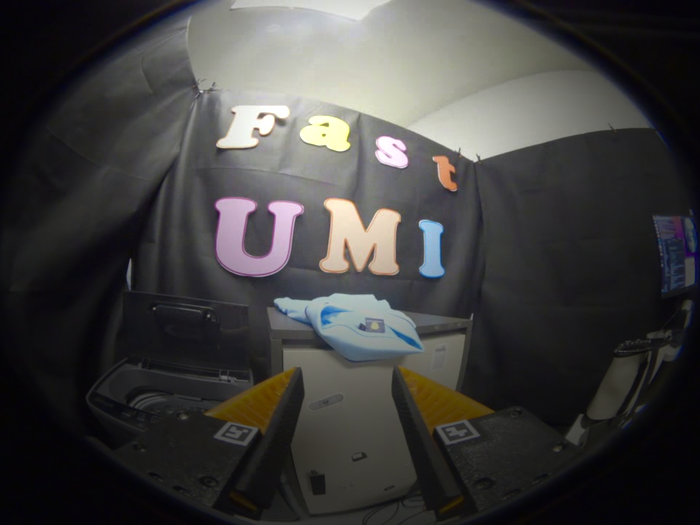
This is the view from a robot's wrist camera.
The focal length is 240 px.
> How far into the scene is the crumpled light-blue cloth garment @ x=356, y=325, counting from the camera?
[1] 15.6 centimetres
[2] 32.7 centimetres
2
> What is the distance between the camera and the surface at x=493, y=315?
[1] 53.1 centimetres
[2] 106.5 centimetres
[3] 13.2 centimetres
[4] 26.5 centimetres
2
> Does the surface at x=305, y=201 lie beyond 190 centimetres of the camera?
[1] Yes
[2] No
2
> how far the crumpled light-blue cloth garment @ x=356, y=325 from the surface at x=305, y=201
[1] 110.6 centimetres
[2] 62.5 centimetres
2
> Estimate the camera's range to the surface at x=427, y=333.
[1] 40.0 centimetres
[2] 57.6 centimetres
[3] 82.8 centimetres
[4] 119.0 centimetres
1
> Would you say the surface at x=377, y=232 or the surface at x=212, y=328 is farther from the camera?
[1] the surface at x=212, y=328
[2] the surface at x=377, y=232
2
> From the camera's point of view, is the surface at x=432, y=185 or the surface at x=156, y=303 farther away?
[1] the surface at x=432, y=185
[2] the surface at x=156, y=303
1
